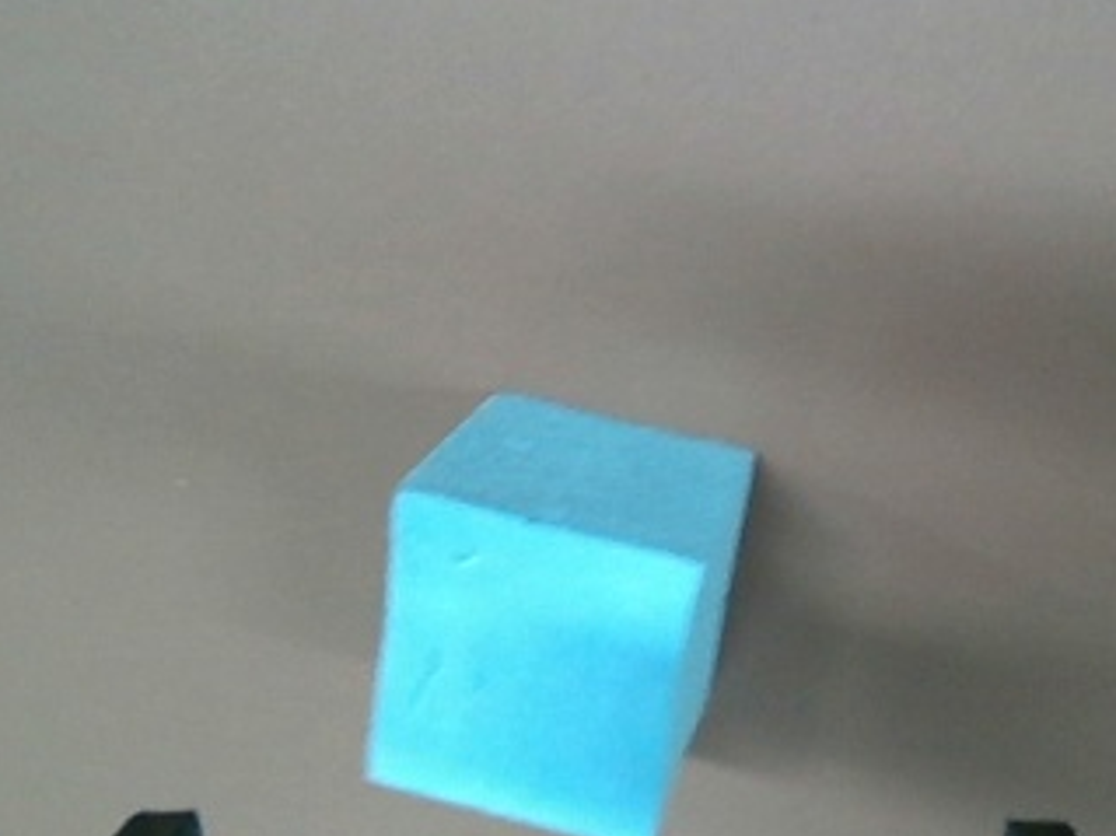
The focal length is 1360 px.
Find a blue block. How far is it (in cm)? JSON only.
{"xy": [561, 564], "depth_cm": 24.3}
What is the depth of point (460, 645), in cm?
25.0
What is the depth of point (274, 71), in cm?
28.8
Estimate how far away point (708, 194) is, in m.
0.280
